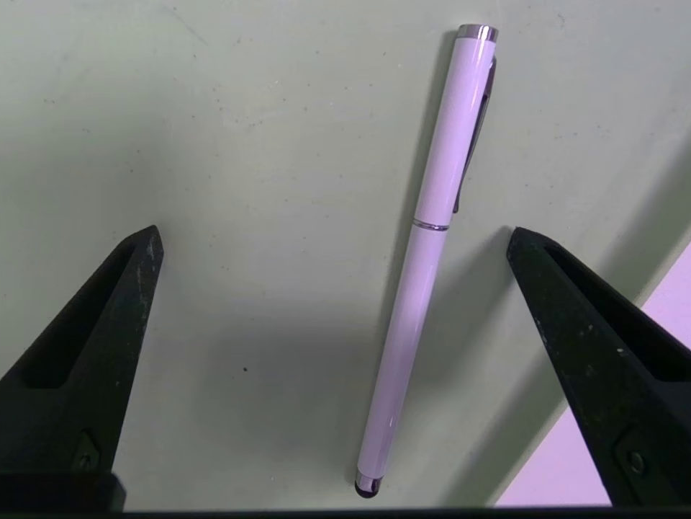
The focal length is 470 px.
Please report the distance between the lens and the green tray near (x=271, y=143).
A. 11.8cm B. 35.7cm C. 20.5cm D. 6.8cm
A.

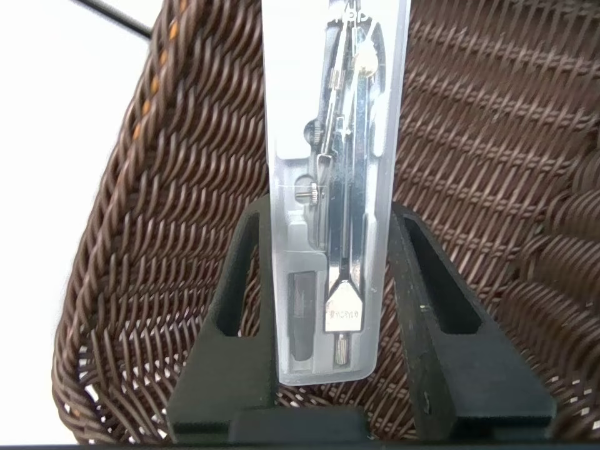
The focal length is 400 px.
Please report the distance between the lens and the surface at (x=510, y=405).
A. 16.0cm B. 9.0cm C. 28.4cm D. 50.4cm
B.

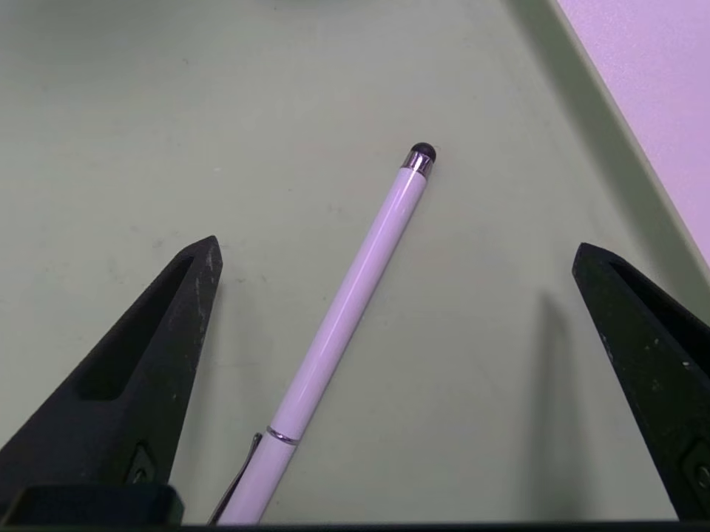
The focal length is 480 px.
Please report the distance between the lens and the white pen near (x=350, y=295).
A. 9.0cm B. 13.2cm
B.

